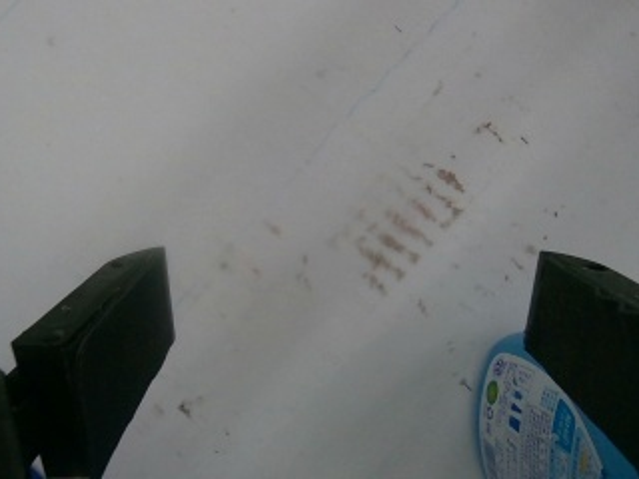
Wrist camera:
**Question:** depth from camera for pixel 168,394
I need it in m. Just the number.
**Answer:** 0.220

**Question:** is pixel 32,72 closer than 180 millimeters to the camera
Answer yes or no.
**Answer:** No.

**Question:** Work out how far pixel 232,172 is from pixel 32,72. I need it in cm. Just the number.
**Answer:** 12.4

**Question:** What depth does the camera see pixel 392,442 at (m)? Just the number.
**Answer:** 0.220

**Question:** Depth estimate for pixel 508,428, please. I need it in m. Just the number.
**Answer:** 0.182

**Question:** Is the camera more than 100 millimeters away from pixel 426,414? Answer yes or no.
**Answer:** Yes.

